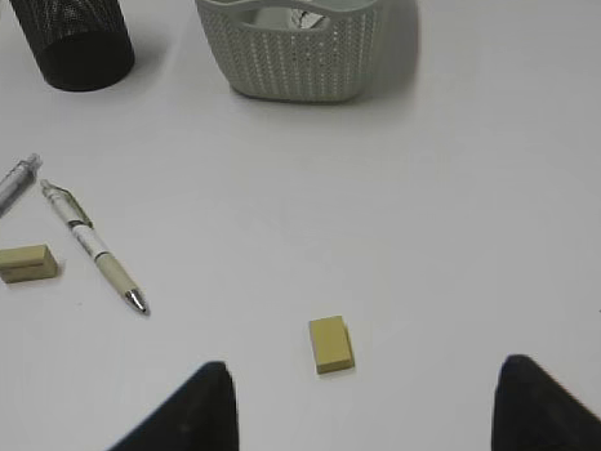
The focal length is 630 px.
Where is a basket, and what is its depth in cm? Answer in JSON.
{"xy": [302, 49], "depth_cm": 47.7}
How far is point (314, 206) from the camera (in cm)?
45.7
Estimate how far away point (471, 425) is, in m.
0.357
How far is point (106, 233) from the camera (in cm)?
43.7
